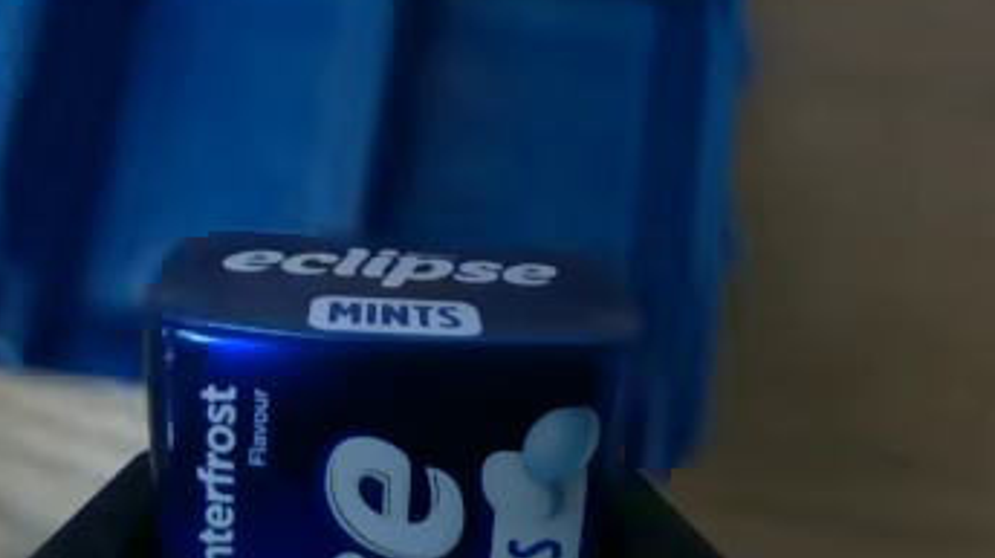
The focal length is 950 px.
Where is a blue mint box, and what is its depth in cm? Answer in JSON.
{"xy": [389, 383], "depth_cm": 6.8}
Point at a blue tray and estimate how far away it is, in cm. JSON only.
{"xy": [357, 30], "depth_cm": 25.9}
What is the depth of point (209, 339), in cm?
6.9
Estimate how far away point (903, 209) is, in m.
0.323
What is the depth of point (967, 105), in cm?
33.0
